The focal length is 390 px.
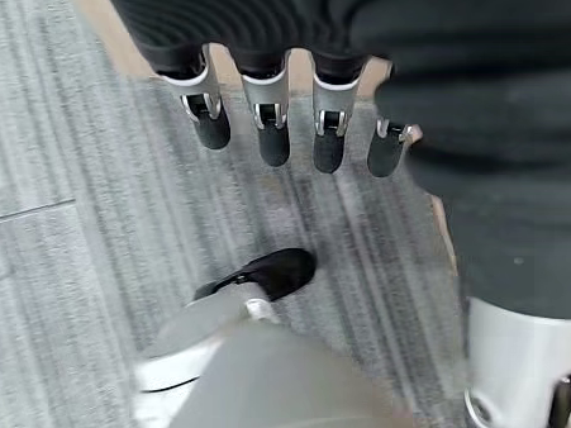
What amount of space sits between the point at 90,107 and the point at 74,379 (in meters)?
0.382

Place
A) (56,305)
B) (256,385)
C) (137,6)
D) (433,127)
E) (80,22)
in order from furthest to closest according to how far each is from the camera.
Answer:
1. (80,22)
2. (56,305)
3. (256,385)
4. (137,6)
5. (433,127)

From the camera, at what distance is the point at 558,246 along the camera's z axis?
0.187 feet

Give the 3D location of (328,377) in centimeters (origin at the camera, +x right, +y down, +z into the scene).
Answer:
(1.6, 6.1, 14.1)

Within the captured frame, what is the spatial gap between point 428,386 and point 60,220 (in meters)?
0.588

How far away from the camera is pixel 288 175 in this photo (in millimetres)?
613

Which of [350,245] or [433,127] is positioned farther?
[350,245]

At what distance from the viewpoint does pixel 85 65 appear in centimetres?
61.5

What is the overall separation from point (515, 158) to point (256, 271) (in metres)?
0.514

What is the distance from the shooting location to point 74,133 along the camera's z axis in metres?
0.595

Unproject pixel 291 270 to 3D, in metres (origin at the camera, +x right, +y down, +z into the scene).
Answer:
(0.009, 0.083, 0.572)

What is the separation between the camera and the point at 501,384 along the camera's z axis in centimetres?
7.4

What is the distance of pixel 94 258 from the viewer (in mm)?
565

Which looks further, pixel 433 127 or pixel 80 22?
pixel 80 22

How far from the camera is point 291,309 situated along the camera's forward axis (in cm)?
57.8

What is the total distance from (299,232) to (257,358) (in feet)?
1.403

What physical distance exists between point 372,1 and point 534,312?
0.179 feet

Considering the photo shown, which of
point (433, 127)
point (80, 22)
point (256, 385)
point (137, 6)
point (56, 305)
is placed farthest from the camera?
point (80, 22)

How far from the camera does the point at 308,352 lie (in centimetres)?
17.0

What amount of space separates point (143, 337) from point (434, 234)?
462mm

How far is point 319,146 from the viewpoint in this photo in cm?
18.1

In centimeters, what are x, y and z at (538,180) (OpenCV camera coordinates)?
(3.4, -0.4, 5.4)

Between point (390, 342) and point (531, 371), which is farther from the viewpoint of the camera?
point (390, 342)
